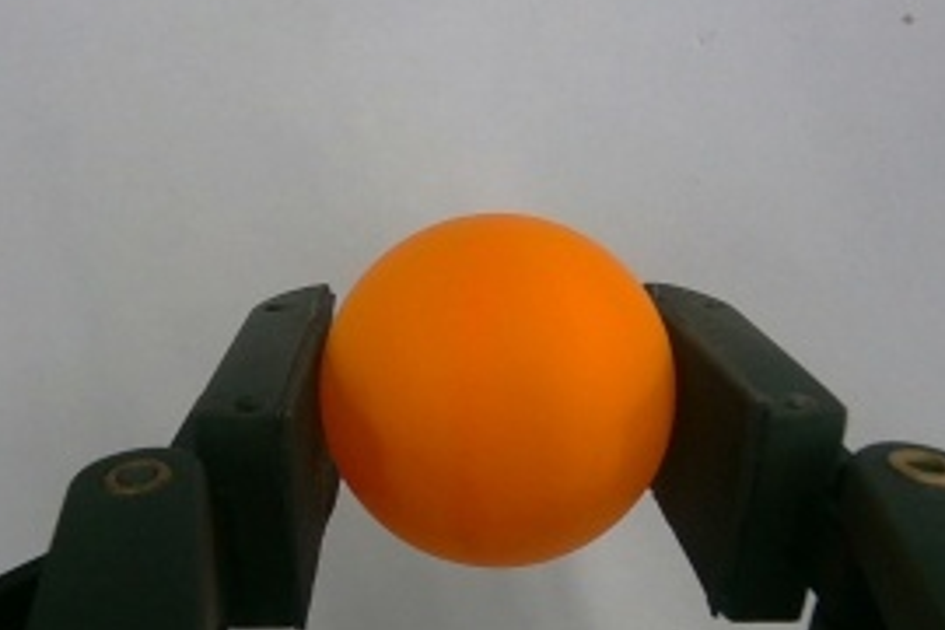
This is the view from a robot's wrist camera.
What's the camera depth reading for the ping-pong ball? No need to be exact. Use a full sentence.
Seen from the camera, the ping-pong ball lies at a depth of 3in.
Determine whether the ping-pong ball is wider than 1.2in. Return a boolean.
True
